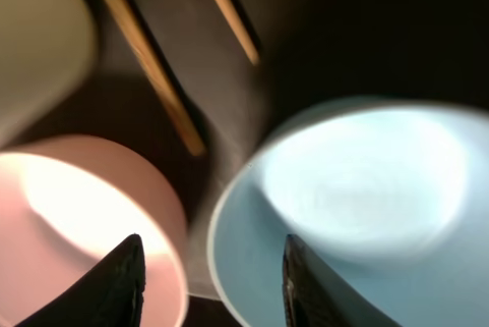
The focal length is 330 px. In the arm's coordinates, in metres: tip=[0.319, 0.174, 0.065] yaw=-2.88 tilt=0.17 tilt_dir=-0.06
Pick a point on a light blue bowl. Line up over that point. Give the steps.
Light blue bowl: at (443, 270)
Going straight down, the gripper lands at: (221, 210)
Offset right in the picture ≈ 0.098 m
Offset up in the picture ≈ -0.041 m
Picture right, in the arm's axes = (cos(yaw), sin(yaw)) = (cos(-2.88), sin(-2.88)) = (-0.966, -0.259)
Picture up, in the arm's axes = (-sin(yaw), cos(yaw)) = (0.259, -0.966)
Move = offset right * picture right + offset up * picture up = 0.098 * (-0.966, -0.259) + (-0.041) * (0.259, -0.966) = (-0.105, 0.014) m
New position = tip + move = (0.319, 0.174) + (-0.105, 0.014) = (0.214, 0.188) m
Length of the move = sqrt((-0.105)^2 + 0.014^2) = 0.106 m
Lined up already (within 0.02 m)? 0.106 >= 0.02, so no
